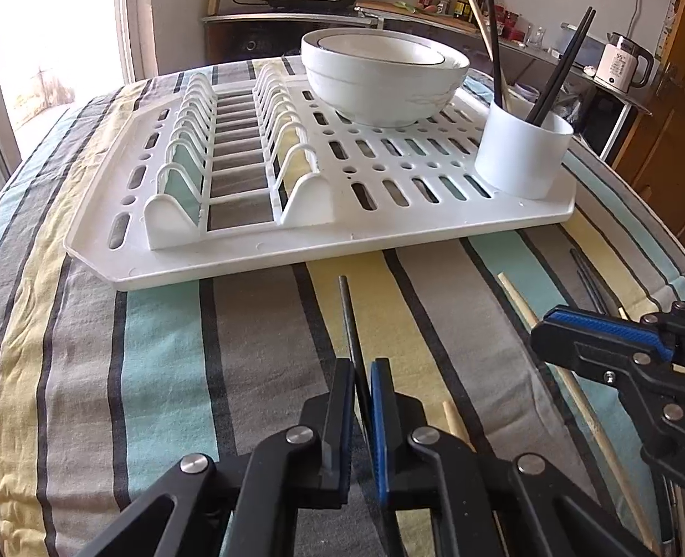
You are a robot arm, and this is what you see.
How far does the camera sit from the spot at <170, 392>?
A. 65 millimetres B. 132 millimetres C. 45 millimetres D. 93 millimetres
B
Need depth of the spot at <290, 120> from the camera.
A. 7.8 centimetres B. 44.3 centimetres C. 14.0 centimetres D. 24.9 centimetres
D
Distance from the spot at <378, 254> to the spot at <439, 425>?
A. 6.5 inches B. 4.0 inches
B
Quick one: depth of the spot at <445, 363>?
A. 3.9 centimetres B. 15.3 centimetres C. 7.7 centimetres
B
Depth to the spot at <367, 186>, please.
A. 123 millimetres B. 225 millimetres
B
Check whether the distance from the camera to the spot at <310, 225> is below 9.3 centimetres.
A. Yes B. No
B
